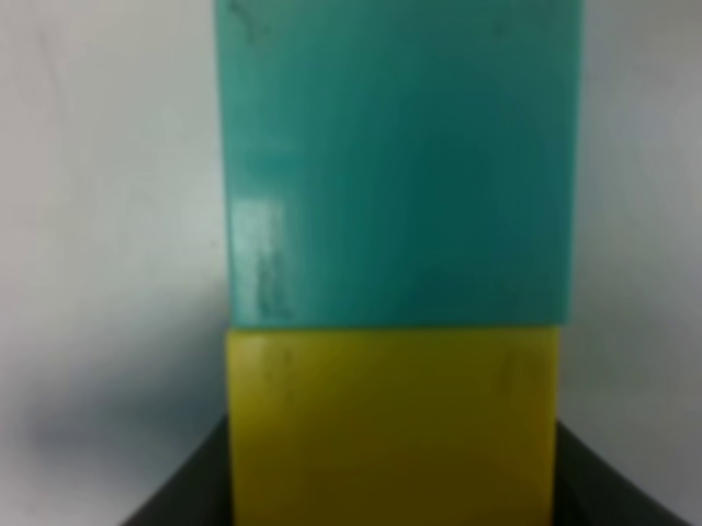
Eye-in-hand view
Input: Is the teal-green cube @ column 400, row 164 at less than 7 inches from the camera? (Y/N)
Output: Y
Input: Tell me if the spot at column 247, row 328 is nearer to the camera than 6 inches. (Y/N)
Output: Y
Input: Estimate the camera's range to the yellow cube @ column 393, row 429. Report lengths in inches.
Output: 3.5 inches
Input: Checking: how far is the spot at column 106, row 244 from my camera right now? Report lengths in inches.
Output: 4.7 inches
